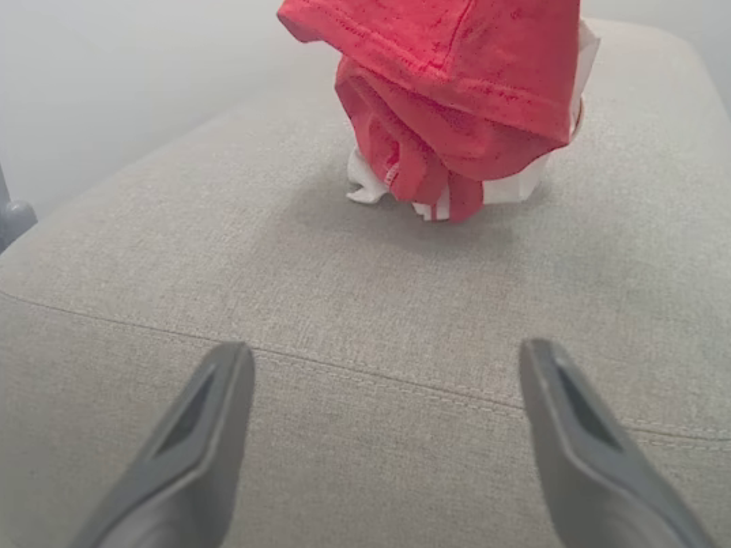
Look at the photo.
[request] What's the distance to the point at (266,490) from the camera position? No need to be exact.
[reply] approximately 0.37m
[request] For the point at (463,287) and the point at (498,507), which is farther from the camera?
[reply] the point at (463,287)
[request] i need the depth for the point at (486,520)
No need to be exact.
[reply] approximately 0.32m
